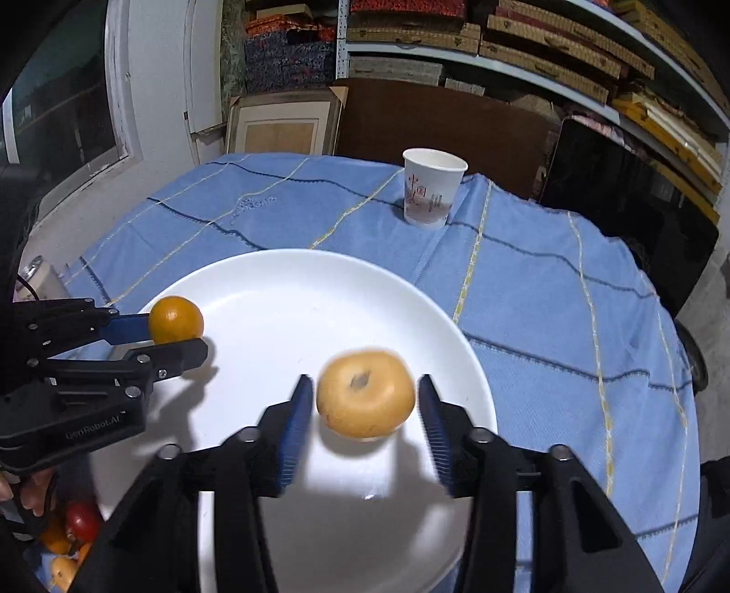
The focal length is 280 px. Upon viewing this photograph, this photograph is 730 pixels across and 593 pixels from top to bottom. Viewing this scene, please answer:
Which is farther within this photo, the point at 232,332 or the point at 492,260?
the point at 492,260

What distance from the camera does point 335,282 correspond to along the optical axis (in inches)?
8.44

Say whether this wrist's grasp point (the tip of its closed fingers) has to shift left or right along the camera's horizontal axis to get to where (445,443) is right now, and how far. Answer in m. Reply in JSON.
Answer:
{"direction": "right", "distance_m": 0.022}

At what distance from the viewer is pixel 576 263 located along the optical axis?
0.975ft

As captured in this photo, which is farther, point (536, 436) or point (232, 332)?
point (232, 332)

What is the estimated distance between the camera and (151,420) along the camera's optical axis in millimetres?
140

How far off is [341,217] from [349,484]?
11.16 inches

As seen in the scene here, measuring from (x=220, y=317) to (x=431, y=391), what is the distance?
172 mm

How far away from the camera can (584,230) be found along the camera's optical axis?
346 mm

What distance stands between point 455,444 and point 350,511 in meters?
0.093

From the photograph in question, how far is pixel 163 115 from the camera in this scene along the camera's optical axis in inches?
31.00

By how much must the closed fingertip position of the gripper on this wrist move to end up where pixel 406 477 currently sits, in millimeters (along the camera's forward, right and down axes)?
(7, 21, 57)

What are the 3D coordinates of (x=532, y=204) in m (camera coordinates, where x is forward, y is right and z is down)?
(0.398, 0.286, -0.183)

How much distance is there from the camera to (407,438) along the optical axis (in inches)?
6.01

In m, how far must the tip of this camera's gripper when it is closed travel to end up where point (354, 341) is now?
0.072

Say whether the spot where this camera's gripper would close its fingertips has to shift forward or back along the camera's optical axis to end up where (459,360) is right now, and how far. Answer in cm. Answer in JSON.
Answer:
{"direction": "forward", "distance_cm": 3.4}

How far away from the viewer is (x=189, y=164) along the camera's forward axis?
3.530 ft

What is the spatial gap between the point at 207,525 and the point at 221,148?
1.662 metres

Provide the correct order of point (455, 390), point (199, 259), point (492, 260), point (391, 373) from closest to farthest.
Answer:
1. point (391, 373)
2. point (455, 390)
3. point (199, 259)
4. point (492, 260)

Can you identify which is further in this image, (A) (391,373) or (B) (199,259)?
(B) (199,259)

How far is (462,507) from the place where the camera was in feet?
0.385

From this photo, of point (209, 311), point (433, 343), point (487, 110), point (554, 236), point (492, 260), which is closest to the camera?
point (433, 343)

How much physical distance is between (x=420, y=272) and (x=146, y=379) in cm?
24.2

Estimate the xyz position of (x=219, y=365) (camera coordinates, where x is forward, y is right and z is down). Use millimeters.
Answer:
(178, -104, 39)

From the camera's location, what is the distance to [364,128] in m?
0.997

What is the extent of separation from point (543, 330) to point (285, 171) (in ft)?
1.453

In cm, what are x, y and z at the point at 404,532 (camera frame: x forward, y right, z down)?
(11.4, 2.0, 11.7)
